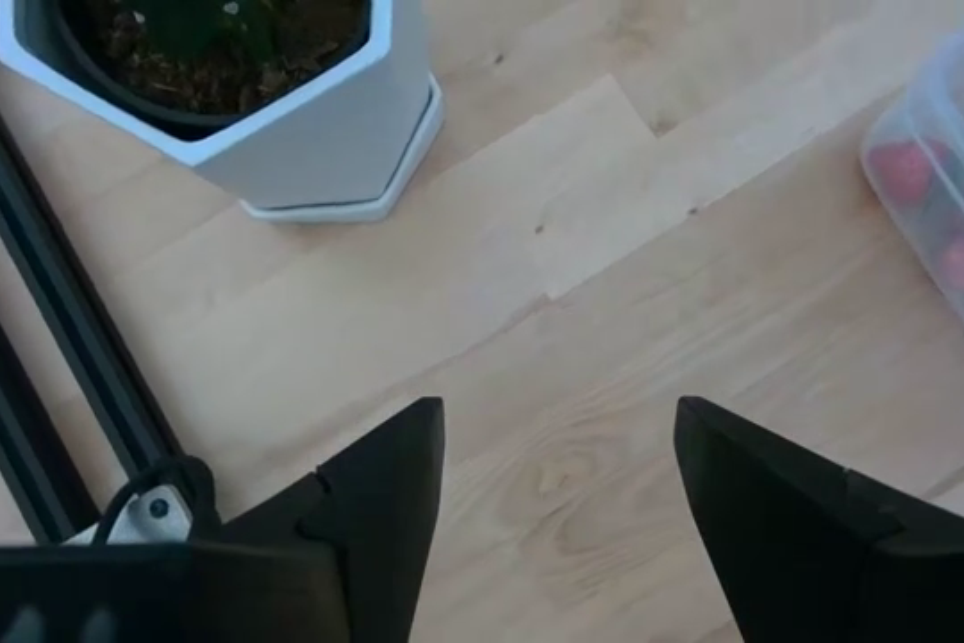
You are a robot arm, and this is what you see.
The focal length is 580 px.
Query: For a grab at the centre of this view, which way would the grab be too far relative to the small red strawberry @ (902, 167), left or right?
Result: Left.
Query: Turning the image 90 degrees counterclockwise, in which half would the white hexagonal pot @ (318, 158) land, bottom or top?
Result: Bottom.
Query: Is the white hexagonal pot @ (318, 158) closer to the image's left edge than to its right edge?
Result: Yes.
